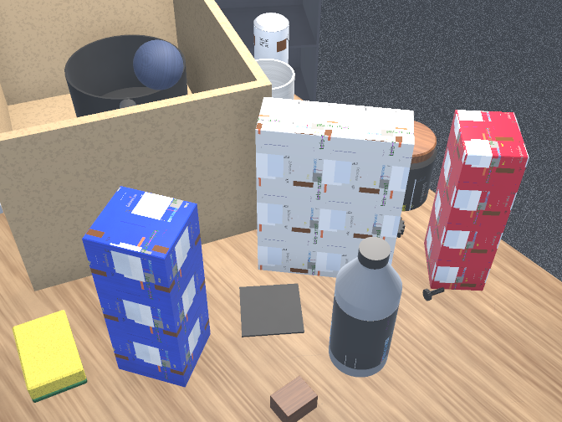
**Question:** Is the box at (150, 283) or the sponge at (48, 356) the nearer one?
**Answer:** The box.

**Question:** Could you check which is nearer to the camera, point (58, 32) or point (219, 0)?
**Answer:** Point (58, 32).

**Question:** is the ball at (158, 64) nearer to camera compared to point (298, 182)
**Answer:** No.

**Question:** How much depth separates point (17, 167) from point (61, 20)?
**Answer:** About 32.0 centimeters.

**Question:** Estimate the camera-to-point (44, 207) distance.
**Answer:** About 73.4 centimeters.

